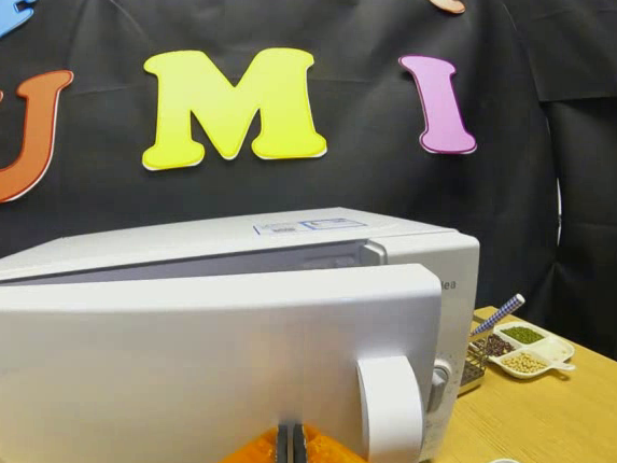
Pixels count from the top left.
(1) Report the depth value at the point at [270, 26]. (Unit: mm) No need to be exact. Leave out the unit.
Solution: 622
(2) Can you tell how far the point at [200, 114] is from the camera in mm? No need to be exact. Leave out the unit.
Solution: 586
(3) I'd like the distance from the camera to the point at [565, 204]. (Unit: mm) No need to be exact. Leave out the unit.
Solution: 727
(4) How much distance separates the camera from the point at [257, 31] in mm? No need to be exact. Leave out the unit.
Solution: 614
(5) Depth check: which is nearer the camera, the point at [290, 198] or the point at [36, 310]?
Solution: point at [36, 310]
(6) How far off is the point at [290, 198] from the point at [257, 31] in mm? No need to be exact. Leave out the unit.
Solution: 425
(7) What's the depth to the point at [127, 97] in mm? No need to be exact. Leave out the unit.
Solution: 535
